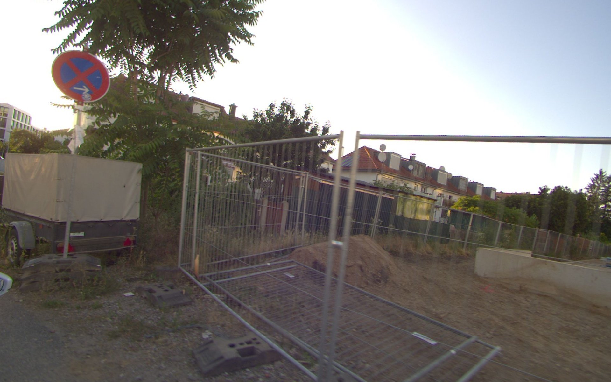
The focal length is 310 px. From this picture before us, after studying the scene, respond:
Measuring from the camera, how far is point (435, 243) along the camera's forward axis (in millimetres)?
13055

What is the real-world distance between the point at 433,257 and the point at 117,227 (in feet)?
35.2

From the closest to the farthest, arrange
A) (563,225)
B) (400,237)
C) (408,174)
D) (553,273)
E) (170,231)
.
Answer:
(170,231)
(553,273)
(400,237)
(563,225)
(408,174)

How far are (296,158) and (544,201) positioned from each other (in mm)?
29059

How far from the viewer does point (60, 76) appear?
12.4 feet

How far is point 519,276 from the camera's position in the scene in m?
7.92

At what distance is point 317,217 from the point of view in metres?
10.6

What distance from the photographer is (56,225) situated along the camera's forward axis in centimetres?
416

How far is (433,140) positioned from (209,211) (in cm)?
738

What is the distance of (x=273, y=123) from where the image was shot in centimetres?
1286

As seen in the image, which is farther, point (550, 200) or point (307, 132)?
point (550, 200)

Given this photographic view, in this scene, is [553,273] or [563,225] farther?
[563,225]

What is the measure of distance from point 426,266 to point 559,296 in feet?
10.8

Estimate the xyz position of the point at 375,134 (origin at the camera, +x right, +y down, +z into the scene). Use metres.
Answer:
(0.46, -0.42, 2.11)

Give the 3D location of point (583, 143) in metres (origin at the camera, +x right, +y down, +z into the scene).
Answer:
(1.36, -0.26, 1.54)

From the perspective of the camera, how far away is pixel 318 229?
423 inches

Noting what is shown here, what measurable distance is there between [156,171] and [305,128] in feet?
26.0

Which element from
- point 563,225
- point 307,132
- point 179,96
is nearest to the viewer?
point 179,96

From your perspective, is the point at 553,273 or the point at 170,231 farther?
the point at 553,273

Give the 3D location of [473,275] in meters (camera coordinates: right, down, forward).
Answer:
(5.01, 2.19, 9.45)

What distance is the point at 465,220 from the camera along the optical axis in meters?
20.9

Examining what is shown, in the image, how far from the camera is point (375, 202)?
1256 centimetres

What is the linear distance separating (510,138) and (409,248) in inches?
421
